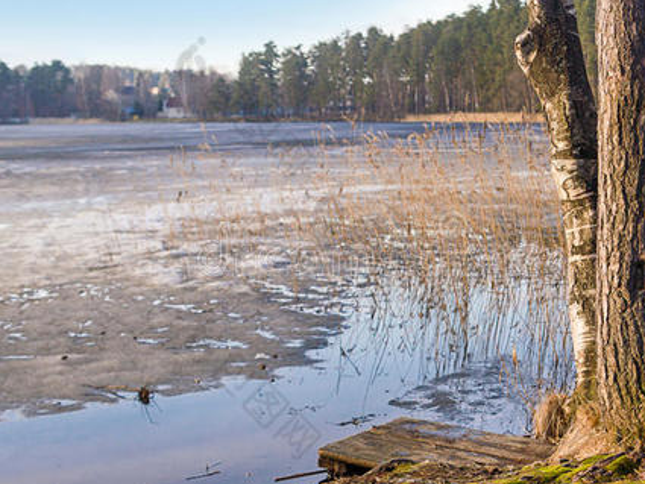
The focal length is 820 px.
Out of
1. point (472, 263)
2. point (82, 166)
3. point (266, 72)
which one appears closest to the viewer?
point (472, 263)

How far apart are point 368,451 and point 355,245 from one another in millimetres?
7077

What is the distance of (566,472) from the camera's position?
313 cm

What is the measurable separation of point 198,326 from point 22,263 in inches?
161

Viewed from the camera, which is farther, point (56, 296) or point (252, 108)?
point (252, 108)

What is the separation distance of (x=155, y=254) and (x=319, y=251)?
2270 millimetres

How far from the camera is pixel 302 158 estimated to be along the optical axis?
25637mm

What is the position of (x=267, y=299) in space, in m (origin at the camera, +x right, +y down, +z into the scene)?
(-0.59, 0.62, 8.90)

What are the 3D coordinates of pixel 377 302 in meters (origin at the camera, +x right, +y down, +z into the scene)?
(0.57, 0.64, 8.53)

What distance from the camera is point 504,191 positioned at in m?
9.23

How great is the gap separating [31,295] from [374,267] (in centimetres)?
391

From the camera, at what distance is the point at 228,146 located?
34194 mm

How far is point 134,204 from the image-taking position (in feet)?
54.5

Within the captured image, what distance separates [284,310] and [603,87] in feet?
17.4

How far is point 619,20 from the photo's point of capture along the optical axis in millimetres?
3540

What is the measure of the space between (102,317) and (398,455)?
4561mm

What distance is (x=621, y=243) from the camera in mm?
3581

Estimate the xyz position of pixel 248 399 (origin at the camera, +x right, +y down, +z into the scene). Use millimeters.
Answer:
(-540, 1152, 6009)

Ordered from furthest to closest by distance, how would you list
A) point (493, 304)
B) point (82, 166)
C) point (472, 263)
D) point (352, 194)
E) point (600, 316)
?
point (82, 166) → point (352, 194) → point (472, 263) → point (493, 304) → point (600, 316)

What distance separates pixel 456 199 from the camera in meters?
9.04

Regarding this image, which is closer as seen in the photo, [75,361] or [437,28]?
[75,361]

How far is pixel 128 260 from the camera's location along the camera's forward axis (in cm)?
1108

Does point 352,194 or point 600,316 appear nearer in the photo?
point 600,316
